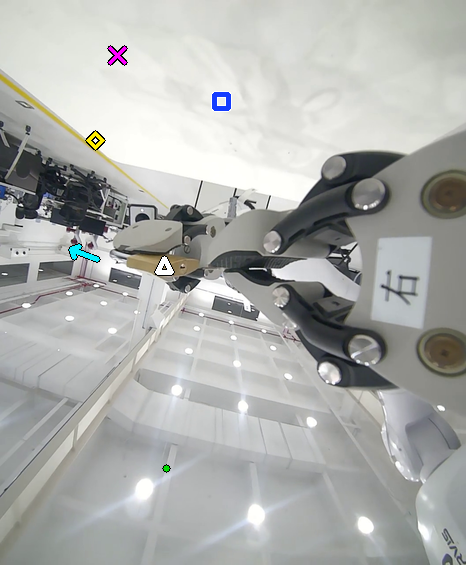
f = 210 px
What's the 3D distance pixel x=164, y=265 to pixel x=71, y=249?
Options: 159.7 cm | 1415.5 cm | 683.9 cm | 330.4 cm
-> 683.9 cm
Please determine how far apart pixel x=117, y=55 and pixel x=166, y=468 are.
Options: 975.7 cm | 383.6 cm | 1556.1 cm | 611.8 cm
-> 383.6 cm
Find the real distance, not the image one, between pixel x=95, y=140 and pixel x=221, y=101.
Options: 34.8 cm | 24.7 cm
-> 34.8 cm
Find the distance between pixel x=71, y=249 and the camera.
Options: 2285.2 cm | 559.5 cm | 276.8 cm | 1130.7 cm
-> 559.5 cm
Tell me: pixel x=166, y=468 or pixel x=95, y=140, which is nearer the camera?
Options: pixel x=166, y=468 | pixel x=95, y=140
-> pixel x=95, y=140
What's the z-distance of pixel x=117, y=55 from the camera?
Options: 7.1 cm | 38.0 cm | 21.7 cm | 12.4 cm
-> 21.7 cm
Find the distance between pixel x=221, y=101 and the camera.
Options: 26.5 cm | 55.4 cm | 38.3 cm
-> 26.5 cm
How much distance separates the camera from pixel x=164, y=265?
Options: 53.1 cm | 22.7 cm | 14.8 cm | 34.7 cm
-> 14.8 cm
